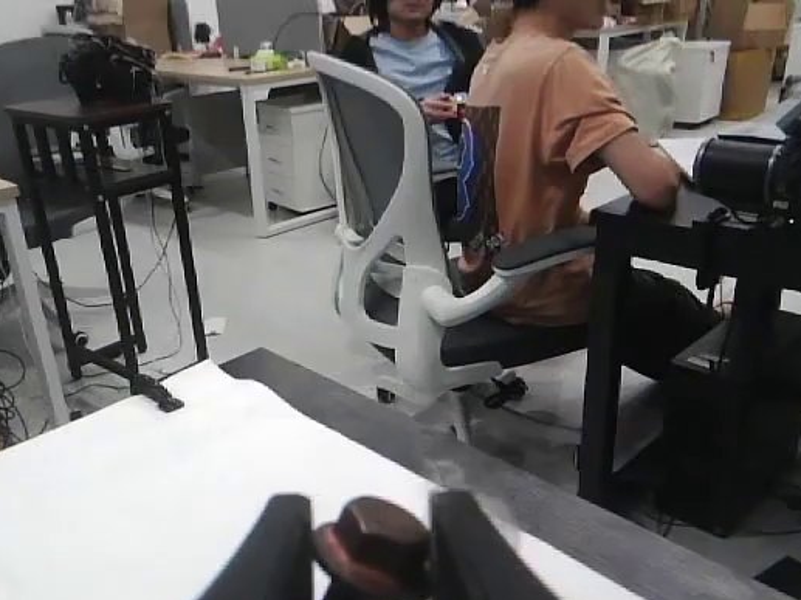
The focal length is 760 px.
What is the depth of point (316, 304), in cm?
288.8
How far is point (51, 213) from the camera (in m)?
2.258
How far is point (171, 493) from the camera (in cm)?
65.1
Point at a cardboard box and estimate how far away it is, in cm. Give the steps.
Position in the image: (749, 65)
Opposite edges: (726, 82), (769, 87)
Apparent size = √((769 − 726)² + (87 − 82)²) = 43 px
Actual size ≈ 26.9 cm
Depth = focal length × actual size ÷ apparent size = 760 × 26.9 ÷ 43 = 475.4 cm
